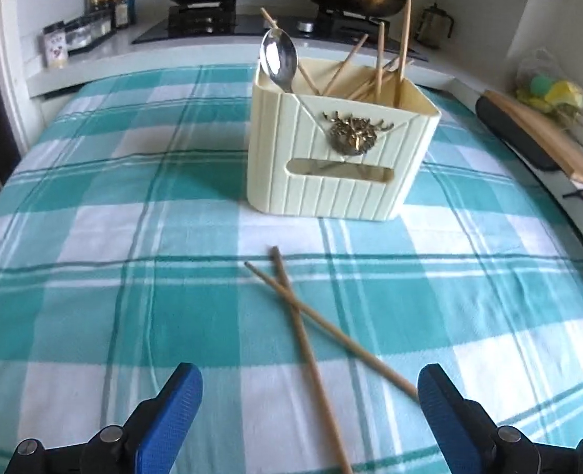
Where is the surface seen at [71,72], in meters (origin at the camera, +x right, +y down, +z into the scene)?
(-0.485, -0.385, 0.527)

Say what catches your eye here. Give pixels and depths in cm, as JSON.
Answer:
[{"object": "cream ribbed holder", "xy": [337, 155], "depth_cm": 26.4}, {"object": "metal spoon", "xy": [278, 61], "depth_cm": 29.2}]

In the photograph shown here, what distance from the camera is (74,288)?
0.229 meters

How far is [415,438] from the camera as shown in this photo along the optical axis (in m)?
0.176

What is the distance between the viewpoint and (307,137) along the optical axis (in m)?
0.250

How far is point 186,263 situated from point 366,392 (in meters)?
0.175

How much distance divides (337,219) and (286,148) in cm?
9.6

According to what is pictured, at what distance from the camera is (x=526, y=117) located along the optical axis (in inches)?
20.41

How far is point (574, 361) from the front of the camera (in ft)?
0.737

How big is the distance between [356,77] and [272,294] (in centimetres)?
24.9

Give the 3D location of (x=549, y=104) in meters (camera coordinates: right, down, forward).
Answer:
(0.694, -0.402, 0.627)

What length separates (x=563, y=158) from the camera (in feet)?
1.319

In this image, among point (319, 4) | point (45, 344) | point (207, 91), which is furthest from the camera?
point (319, 4)

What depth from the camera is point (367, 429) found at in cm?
18.0

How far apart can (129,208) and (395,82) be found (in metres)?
0.308

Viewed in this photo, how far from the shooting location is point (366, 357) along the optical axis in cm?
21.4

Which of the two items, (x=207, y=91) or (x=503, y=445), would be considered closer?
(x=503, y=445)

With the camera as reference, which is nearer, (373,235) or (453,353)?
(453,353)
